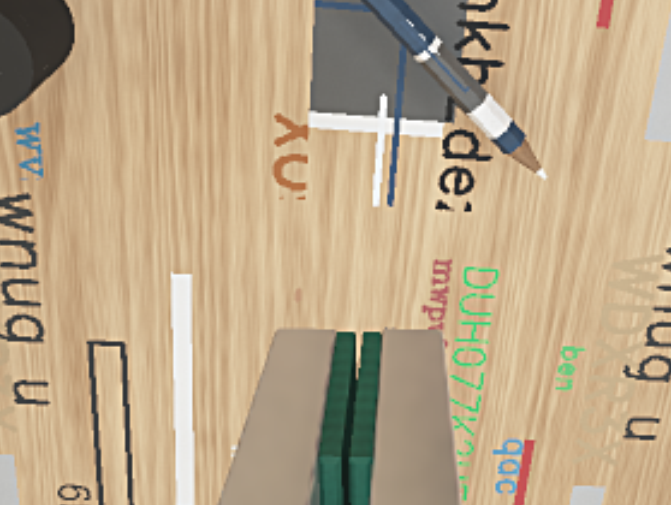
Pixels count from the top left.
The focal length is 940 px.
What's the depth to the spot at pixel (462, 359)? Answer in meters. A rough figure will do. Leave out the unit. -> 0.27
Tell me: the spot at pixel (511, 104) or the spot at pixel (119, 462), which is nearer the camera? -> spot at pixel (511, 104)
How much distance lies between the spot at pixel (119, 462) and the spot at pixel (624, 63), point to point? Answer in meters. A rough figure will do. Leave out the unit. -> 0.19
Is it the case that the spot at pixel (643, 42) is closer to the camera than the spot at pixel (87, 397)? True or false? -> true
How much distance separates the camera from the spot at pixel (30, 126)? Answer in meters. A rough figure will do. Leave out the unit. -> 0.24
